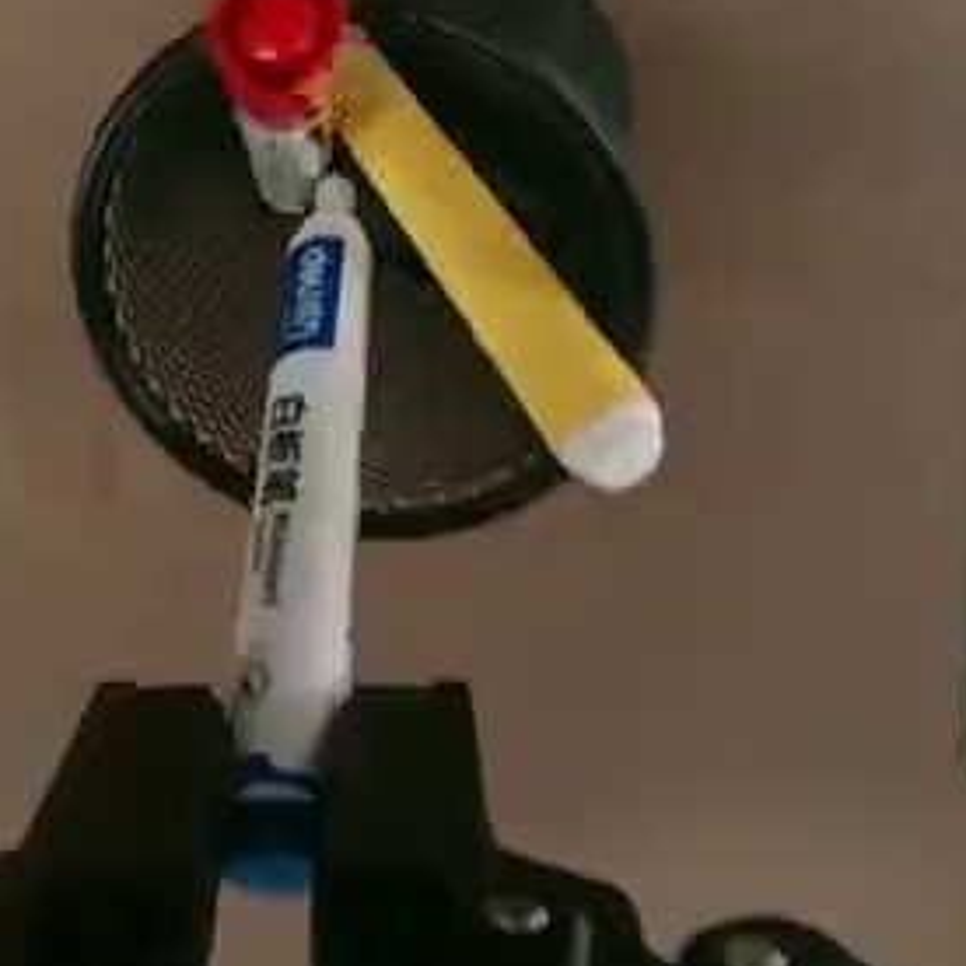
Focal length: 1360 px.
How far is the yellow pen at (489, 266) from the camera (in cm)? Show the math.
Real size: about 1.5 cm
Endpoints: (446, 295), (528, 240)
Apparent size = sqrt((528 - 446)^2 + (295 - 240)^2) = 99 px
Depth = focal length * real size / apparent size = 1360 * 1.5 / 99 = 20.6 cm
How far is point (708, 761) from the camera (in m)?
0.352
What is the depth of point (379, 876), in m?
0.110
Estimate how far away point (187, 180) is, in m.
0.221
